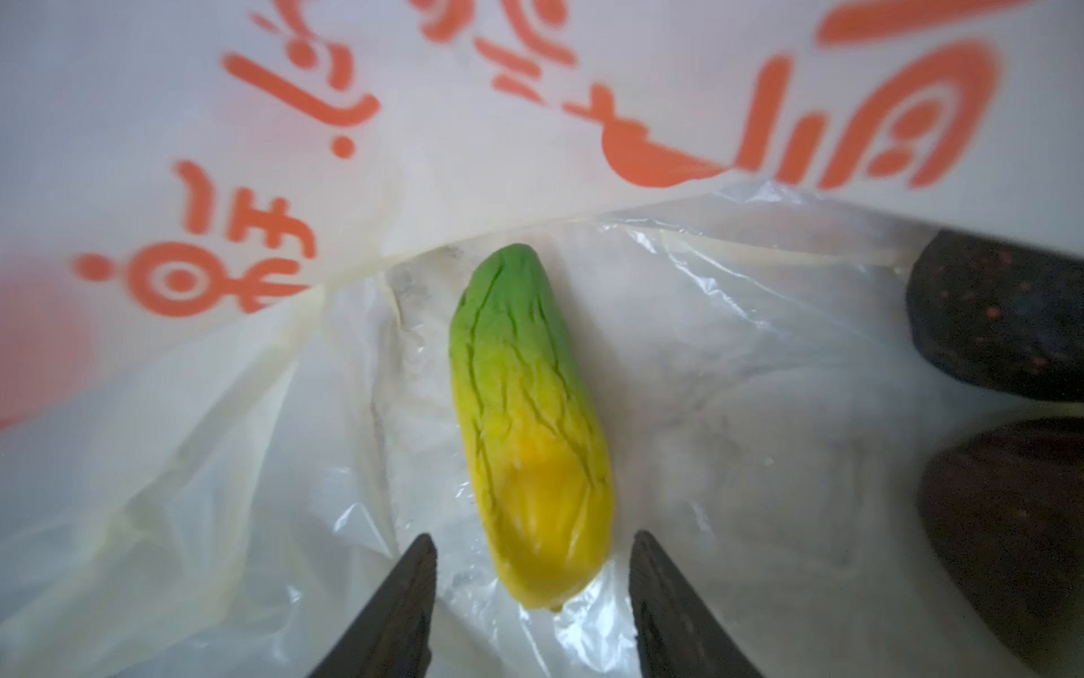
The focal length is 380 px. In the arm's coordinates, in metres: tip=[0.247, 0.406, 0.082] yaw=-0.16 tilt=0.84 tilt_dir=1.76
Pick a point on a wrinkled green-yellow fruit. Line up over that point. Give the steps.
Wrinkled green-yellow fruit: at (528, 420)
Spot straight below the gripper: (558, 536)
Offset right in the picture ~ -0.009 m
Offset up in the picture ~ 0.033 m
Picture right, in the arm's axes = (cos(yaw), sin(yaw)) = (cos(-0.16), sin(-0.16)) = (0.987, -0.159)
Picture up, in the arm's axes = (-sin(yaw), cos(yaw)) = (0.159, 0.987)
Move = offset right * picture right + offset up * picture up = -0.009 * (0.987, -0.159) + 0.033 * (0.159, 0.987) = (-0.004, 0.034) m
Goal = tip + move = (0.247, 0.406) + (-0.004, 0.034) = (0.243, 0.440) m
Distance to move = sqrt((-0.004)**2 + 0.034**2) = 0.034 m
Lined up before moving (within 0.02 m)? 0.034 >= 0.02, so no
